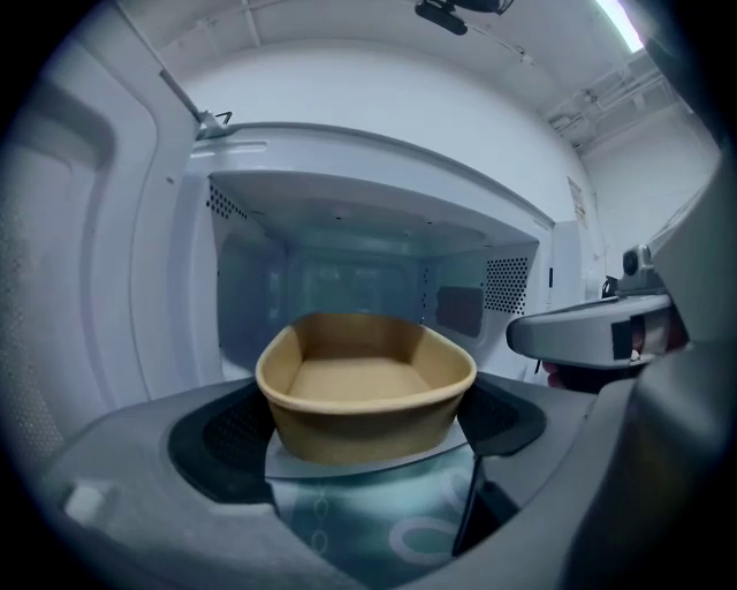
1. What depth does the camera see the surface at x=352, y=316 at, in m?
0.208 meters
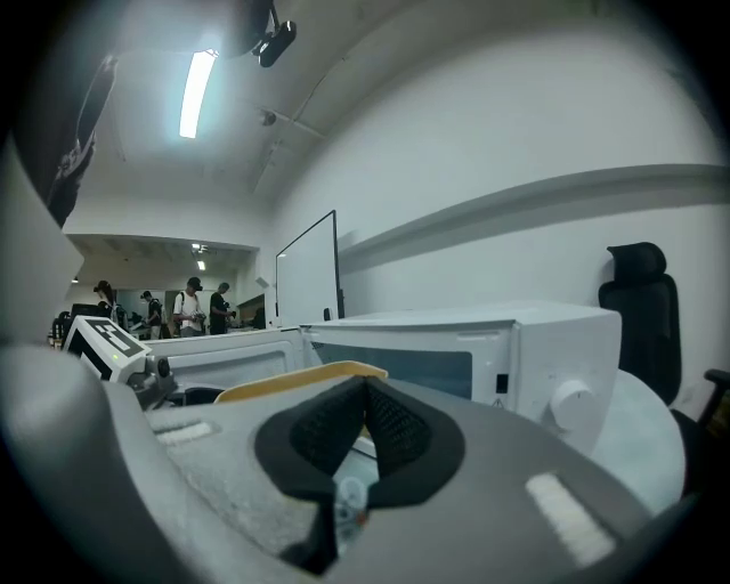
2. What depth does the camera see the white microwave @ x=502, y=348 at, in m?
0.145 meters
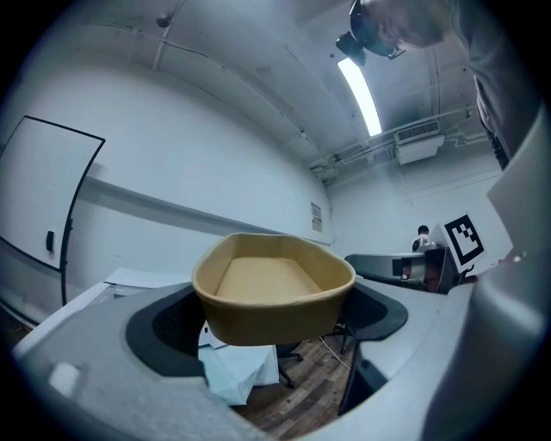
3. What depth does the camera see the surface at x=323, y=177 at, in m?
3.018 meters
